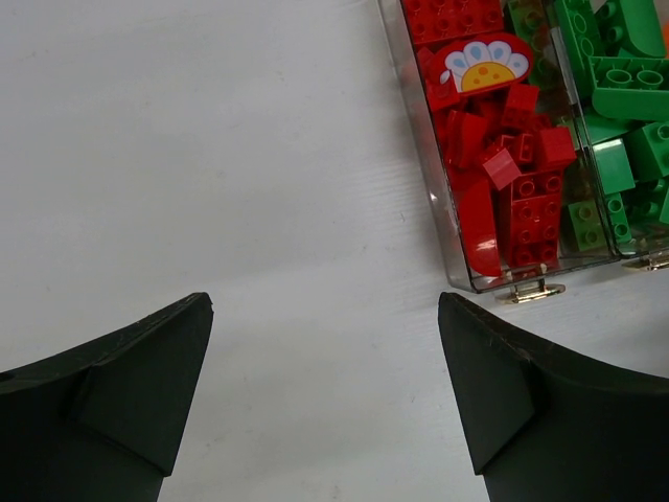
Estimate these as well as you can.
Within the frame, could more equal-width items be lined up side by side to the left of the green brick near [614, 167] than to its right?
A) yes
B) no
A
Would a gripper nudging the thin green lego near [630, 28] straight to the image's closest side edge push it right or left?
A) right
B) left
A
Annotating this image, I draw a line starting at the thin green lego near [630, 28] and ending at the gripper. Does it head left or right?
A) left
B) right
A
